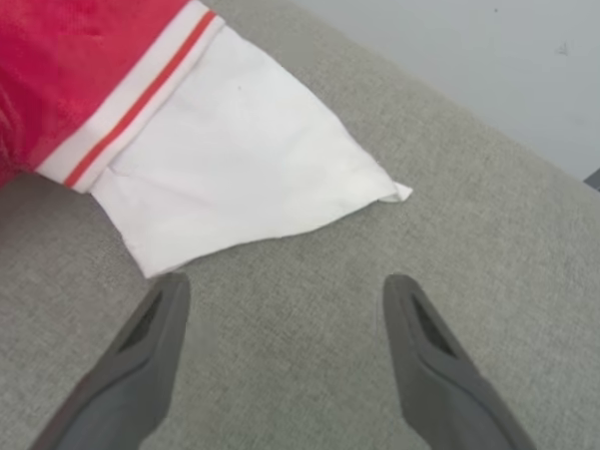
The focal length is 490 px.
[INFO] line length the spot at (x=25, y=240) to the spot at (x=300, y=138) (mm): 121
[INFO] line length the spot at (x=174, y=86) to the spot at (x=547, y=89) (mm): 353
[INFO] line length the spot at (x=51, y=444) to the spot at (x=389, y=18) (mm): 451
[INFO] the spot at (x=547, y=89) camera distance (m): 0.43
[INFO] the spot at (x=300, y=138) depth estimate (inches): 9
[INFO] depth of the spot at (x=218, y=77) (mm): 213
